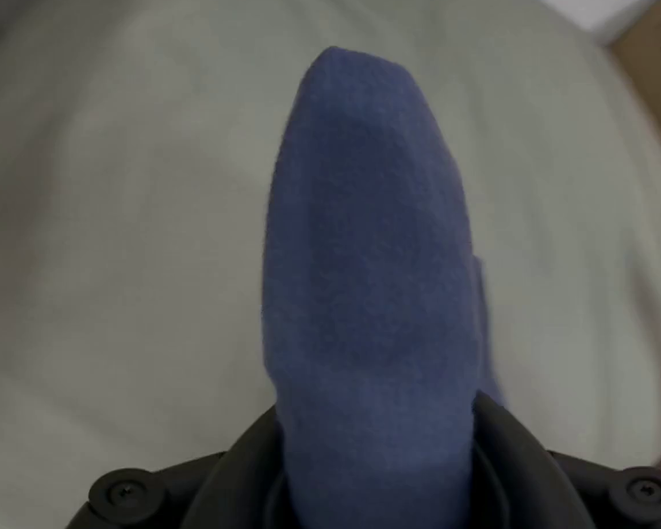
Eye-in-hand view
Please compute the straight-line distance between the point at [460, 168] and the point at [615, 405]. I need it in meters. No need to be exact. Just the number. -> 0.32
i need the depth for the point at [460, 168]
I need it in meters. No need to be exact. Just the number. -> 0.28
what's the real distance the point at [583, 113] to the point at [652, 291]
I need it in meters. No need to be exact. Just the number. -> 0.34
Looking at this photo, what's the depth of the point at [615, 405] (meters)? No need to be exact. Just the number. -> 0.24
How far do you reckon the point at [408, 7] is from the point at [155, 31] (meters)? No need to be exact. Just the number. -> 0.35
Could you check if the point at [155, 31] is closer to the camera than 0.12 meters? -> No.
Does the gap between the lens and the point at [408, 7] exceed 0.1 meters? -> Yes.
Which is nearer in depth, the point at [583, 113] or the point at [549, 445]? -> point at [549, 445]
